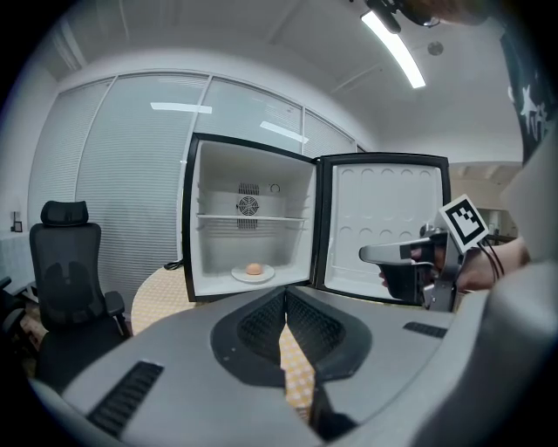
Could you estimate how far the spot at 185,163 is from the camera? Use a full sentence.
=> The spot at 185,163 is at a depth of 849 millimeters.
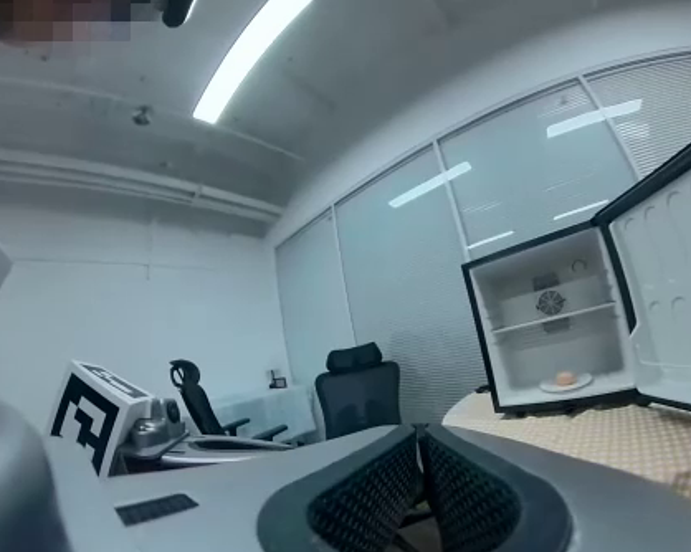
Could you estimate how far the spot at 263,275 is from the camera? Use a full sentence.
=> The spot at 263,275 is at a depth of 3103 millimeters.
